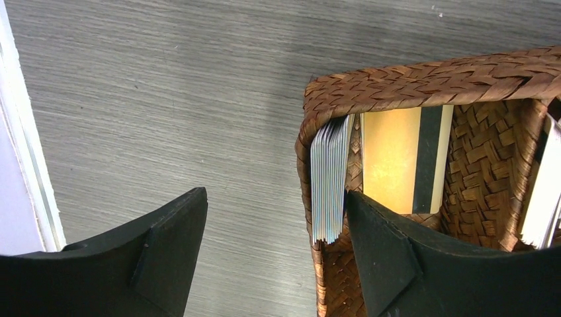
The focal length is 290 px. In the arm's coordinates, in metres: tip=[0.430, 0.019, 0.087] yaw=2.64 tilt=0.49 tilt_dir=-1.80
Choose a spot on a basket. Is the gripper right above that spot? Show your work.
Basket: pixel (501, 87)
Spot straight below the gripper: (288, 147)
Offset right in the picture ≈ 0.087 m
Offset up in the picture ≈ 0.059 m
Picture right, in the arm's axes = (cos(yaw), sin(yaw)) = (cos(2.64), sin(2.64)) = (-0.877, 0.481)
Picture up, in the arm's axes = (-sin(yaw), cos(yaw)) = (-0.481, -0.877)
Move = offset right × picture right + offset up × picture up = 0.087 × (-0.877, 0.481) + 0.059 × (-0.481, -0.877) = (-0.105, -0.010) m
New position = tip + move = (0.430, 0.019) + (-0.105, -0.010) = (0.325, 0.009) m
Length of the move = √((-0.105)² + (-0.010)²) = 0.105 m
Lined up (within 0.02 m)? 0.105 ≥ 0.02, so no
